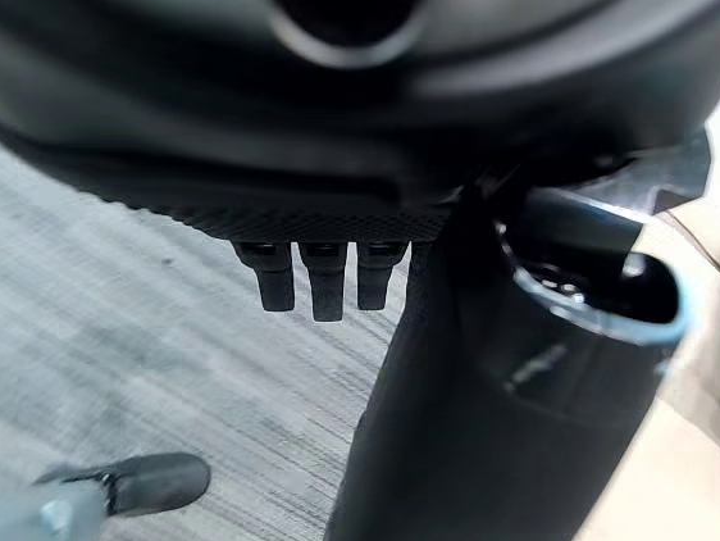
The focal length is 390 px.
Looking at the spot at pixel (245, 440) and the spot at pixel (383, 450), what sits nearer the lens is the spot at pixel (383, 450).
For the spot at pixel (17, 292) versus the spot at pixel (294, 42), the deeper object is the spot at pixel (17, 292).
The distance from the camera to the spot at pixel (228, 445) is 544 millimetres.
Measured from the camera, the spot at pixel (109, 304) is 563 millimetres away.
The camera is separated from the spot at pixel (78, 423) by 512 millimetres.
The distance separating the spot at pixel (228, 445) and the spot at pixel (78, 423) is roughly 194 millimetres.
